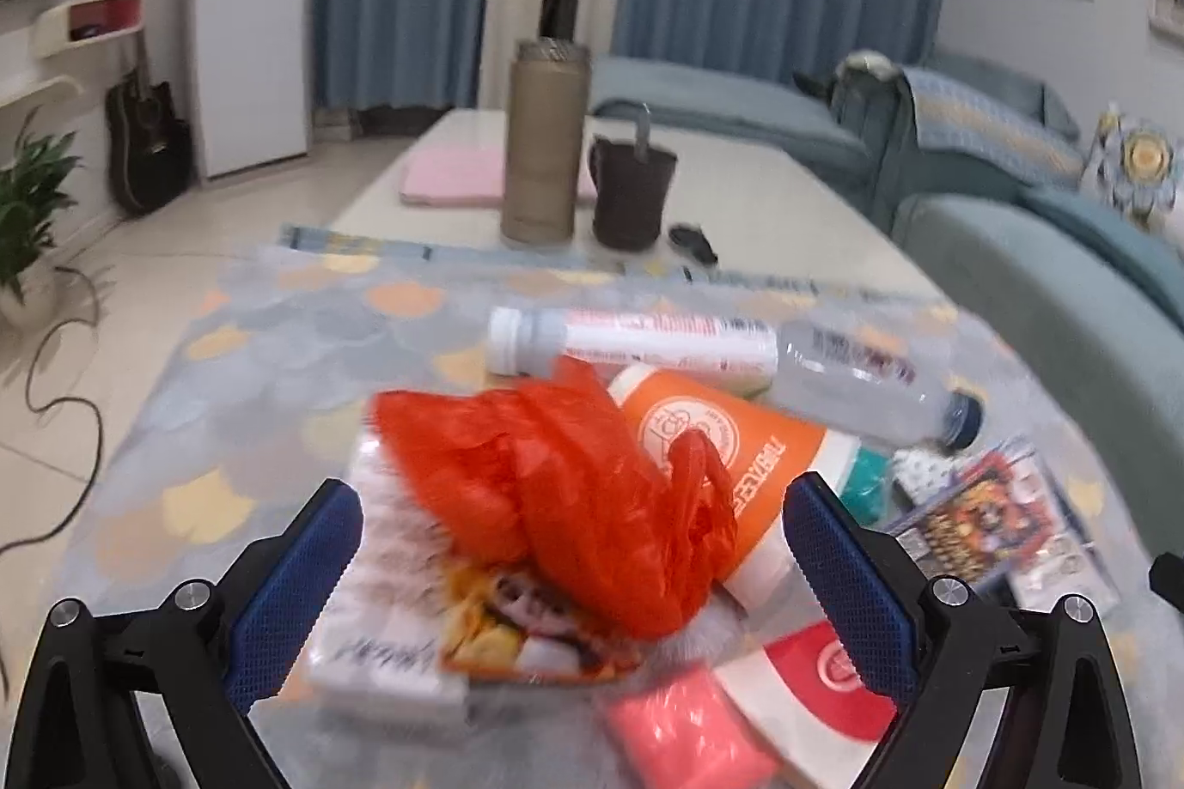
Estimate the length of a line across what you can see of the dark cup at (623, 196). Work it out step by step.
Actual span ≈ 6.6 cm
Opposite edges: (597, 191), (665, 204)
Span in the image = √((665 - 597)² + (204 - 191)²) = 69 px
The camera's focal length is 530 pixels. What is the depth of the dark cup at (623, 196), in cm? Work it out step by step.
Depth = focal length × actual span / span in the image = 530 × 6.6 / 69 = 50.7 cm
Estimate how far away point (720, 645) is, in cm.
19.1
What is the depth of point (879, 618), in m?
0.065
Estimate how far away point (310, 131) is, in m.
1.837
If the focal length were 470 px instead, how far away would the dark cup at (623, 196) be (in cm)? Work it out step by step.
Depth = focal length × actual span / span in the image = 470 × 6.6 / 69 = 45.0 cm
